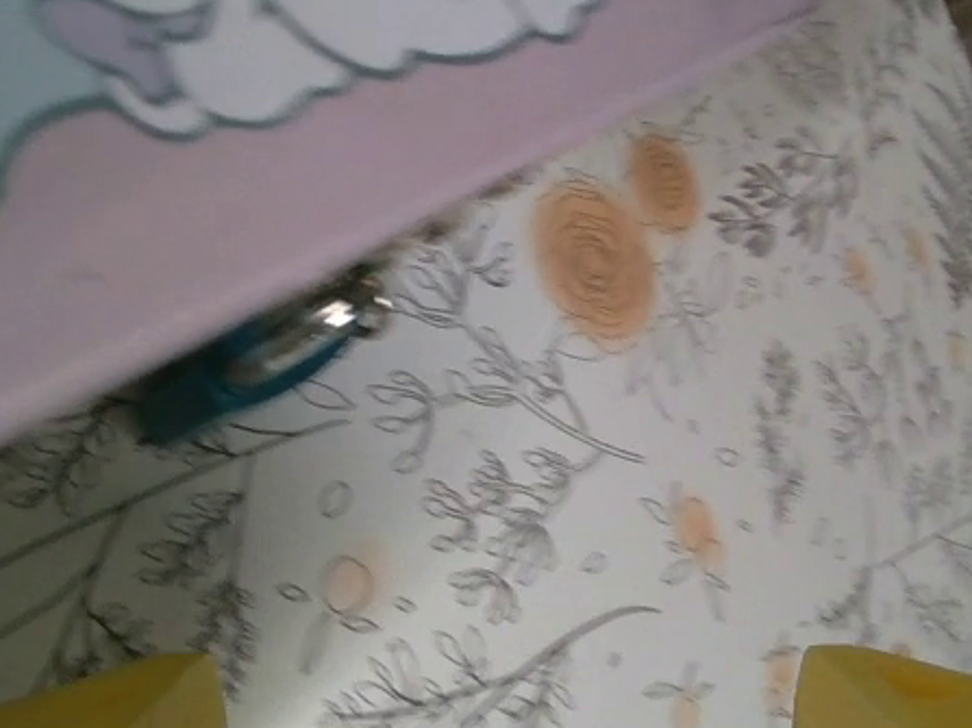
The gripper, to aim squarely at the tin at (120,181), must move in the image up.
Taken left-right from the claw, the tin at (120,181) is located 2.3 cm left.
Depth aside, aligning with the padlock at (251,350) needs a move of 3.0 cm left and 3.2 cm up.
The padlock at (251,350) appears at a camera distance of 9.8 cm.
